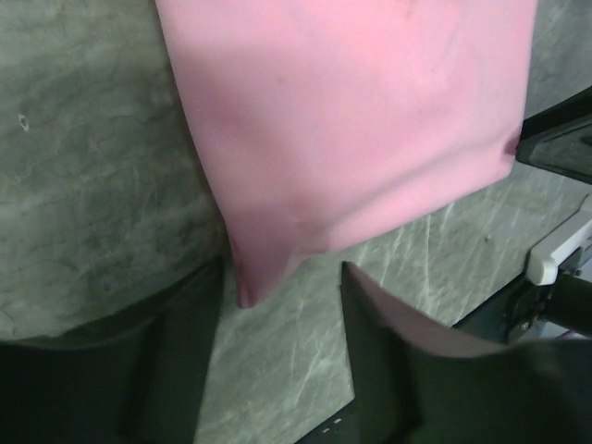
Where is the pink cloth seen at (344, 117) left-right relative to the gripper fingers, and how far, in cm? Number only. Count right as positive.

2.5

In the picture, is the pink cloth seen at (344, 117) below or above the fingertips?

above

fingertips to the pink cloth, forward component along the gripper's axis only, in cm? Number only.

4.4

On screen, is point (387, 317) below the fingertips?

yes

